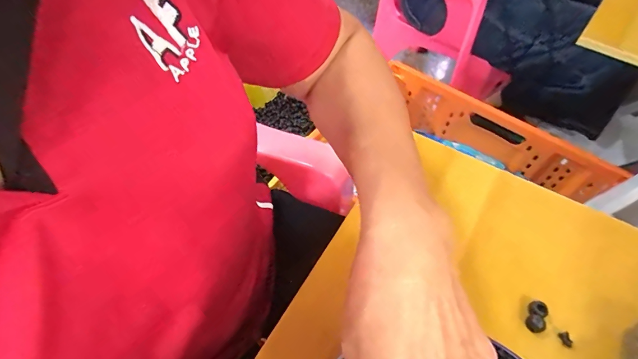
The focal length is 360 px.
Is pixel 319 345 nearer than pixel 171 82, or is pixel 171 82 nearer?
pixel 171 82

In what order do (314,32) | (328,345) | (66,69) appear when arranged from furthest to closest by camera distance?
(328,345), (314,32), (66,69)

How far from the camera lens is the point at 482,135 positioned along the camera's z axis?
85.4 cm

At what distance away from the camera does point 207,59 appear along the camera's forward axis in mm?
206

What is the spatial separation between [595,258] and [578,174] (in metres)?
0.51

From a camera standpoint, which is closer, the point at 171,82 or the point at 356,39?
the point at 171,82

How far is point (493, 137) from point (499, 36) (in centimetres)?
22.2

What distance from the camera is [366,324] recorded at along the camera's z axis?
191 mm

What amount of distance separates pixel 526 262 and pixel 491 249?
1.28 inches

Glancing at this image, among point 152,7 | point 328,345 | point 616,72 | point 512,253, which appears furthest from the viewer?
point 616,72

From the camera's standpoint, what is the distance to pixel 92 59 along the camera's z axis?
0.544ft

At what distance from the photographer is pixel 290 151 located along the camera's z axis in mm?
482

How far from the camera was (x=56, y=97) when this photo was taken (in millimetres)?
156

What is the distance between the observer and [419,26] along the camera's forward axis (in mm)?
924

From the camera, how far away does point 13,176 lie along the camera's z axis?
0.15 metres

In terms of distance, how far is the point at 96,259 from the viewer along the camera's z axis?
18.7 cm

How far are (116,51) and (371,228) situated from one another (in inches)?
6.19

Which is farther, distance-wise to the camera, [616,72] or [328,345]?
[616,72]

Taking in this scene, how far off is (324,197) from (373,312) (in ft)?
1.00

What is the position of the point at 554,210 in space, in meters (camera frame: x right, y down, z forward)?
(0.242, 0.031, 0.372)

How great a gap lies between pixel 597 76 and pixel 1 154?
0.91 meters

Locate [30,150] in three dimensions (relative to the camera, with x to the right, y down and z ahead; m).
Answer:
(-0.120, -0.012, 0.151)

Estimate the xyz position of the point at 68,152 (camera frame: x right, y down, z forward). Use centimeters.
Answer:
(-11.2, -1.2, 16.1)
